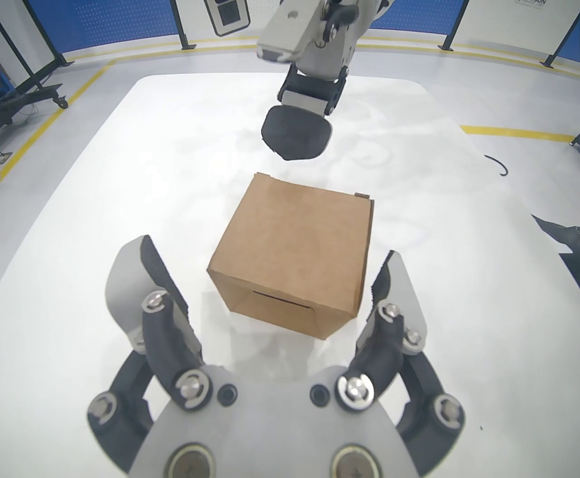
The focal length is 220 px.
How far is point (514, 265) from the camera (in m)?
0.206
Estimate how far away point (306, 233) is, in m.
0.125
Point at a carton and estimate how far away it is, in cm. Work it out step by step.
Location: (294, 245)
Endpoints: (220, 241), (365, 272)
Size in pixels = √((365 − 220)² + (272 − 241)²) = 148 px
Actual size ≈ 8.1 cm
Distance = focal length × actual size / size in pixels = 220 × 8.1 / 148 = 12.0 cm
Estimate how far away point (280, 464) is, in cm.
4.6
